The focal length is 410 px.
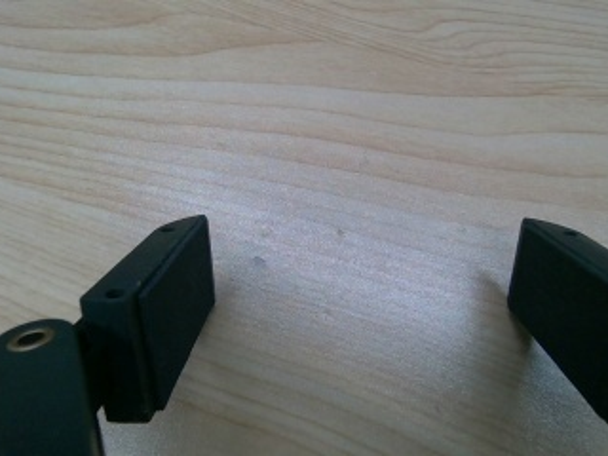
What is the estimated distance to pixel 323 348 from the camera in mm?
98

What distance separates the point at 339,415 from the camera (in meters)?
0.092

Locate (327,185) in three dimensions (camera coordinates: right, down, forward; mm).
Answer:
(7, -12, 119)

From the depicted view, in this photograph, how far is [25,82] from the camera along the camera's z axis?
14.2 cm

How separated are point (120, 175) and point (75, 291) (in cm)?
3.5

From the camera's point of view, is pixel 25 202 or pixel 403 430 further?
pixel 25 202

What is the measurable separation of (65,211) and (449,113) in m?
0.118

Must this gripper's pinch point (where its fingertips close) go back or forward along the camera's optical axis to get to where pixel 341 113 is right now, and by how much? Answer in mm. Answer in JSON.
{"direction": "forward", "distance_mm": 19}

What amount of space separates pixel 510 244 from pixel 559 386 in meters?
0.037

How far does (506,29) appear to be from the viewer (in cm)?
14.6

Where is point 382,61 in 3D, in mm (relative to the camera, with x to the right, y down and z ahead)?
(27, -57, 140)

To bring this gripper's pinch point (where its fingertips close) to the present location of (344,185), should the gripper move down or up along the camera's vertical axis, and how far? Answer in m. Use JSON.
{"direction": "up", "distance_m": 0.019}

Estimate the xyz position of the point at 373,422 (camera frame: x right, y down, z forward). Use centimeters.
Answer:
(1.5, 4.3, 9.1)

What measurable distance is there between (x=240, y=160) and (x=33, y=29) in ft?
0.326

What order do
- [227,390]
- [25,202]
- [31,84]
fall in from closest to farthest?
[227,390] → [25,202] → [31,84]

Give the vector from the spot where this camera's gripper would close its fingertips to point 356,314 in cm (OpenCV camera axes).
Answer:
(-0.2, 1.5, -1.0)

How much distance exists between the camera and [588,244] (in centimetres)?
7.4

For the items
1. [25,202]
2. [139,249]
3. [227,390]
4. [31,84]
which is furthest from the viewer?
[31,84]

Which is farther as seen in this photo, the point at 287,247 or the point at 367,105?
the point at 367,105

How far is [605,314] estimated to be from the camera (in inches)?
2.45

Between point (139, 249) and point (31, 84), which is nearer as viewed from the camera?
point (139, 249)

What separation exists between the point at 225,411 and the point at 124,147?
0.083m

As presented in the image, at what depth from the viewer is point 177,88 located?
138mm

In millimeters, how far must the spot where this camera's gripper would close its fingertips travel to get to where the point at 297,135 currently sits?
42

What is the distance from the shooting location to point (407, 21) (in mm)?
149

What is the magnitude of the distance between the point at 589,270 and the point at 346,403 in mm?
57

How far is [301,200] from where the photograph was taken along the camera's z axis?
117 millimetres
